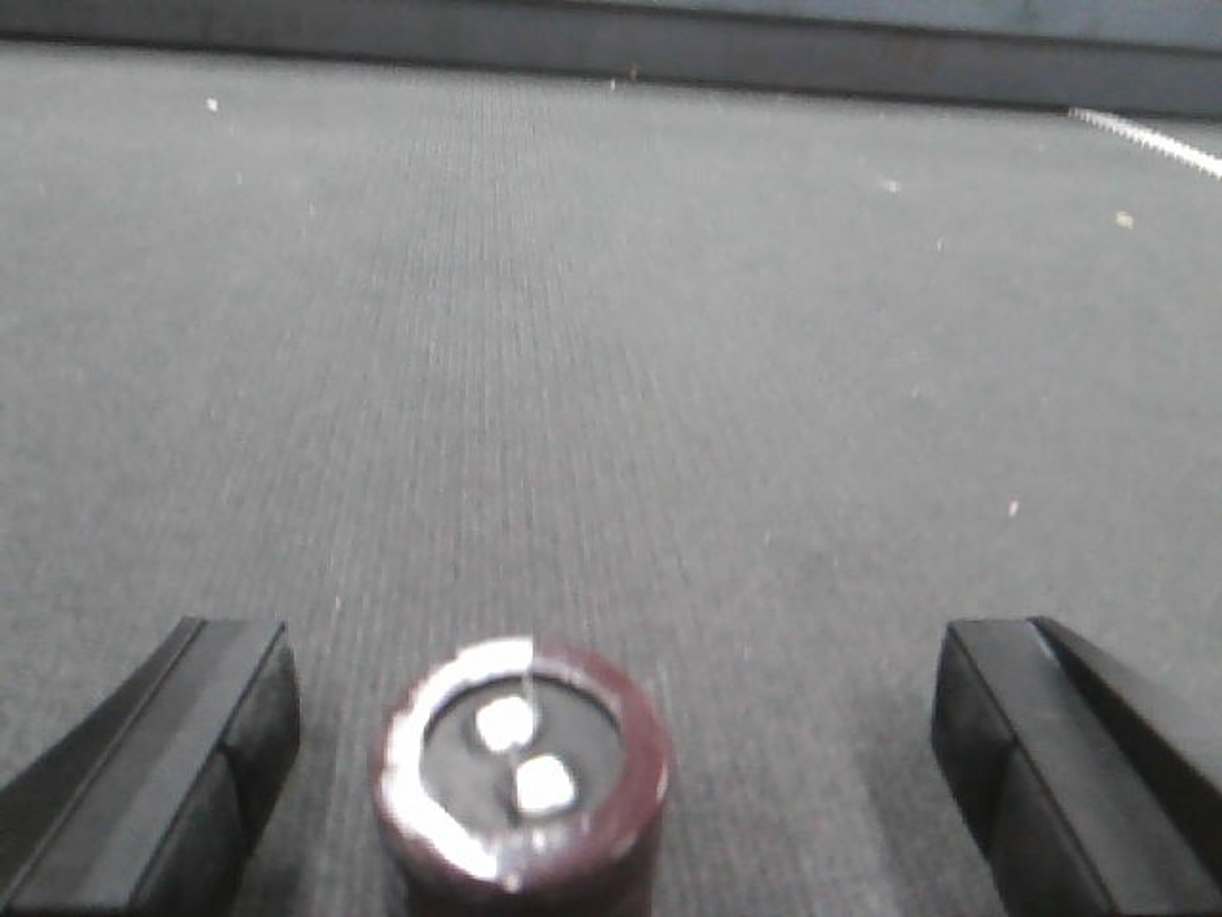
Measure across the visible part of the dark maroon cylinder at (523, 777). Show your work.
Actual span ≈ 2.9 cm
Edge pixels: (373, 777), (669, 777)
Span in pixels = 669 - 373 = 296 px
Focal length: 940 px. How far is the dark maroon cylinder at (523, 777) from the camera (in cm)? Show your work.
Distance = focal length × actual span / span in pixels = 940 × 2.9 / 296 = 9.2 cm
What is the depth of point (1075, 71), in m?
0.624
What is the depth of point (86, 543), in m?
0.171
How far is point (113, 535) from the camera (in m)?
0.174
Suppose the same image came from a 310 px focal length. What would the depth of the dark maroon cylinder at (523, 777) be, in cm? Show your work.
Distance = focal length × actual span / span in pixels = 310 × 2.9 / 296 = 3.0 cm
